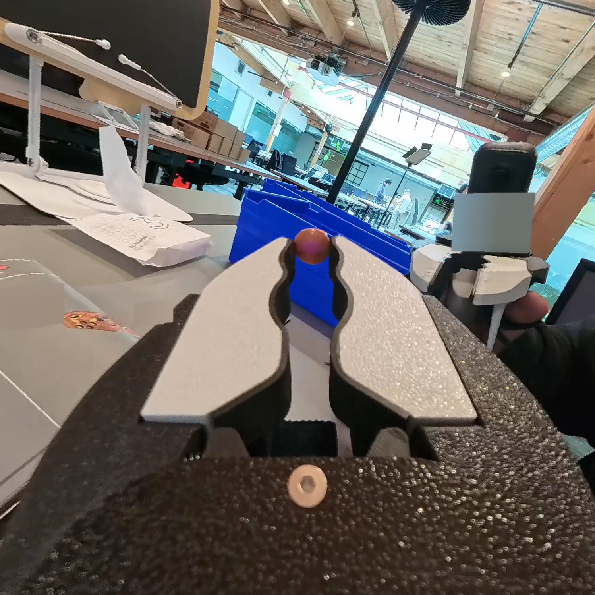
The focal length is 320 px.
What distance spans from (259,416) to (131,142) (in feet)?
7.310

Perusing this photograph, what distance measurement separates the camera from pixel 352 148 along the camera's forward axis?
1512 mm

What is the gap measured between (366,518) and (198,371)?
0.043m

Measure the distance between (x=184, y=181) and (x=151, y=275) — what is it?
9.610 feet

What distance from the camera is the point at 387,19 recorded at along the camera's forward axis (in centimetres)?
409.4

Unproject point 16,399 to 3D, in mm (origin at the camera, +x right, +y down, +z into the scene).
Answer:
(-117, 41, 144)

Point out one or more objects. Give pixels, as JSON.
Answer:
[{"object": "blue bin", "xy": [281, 229]}]

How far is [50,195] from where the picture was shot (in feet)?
1.260

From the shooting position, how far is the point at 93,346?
170 mm

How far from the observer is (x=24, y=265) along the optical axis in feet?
0.647

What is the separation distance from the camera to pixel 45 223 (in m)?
0.334

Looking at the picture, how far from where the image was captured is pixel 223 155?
8.948ft

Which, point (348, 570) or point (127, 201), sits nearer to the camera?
point (348, 570)

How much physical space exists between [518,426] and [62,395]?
0.170 meters

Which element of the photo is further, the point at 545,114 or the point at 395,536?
the point at 545,114

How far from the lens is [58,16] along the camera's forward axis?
0.349 meters

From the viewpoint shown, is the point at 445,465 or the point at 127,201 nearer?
the point at 445,465

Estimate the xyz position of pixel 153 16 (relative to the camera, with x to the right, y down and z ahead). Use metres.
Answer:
(-0.204, -0.404, 0.429)
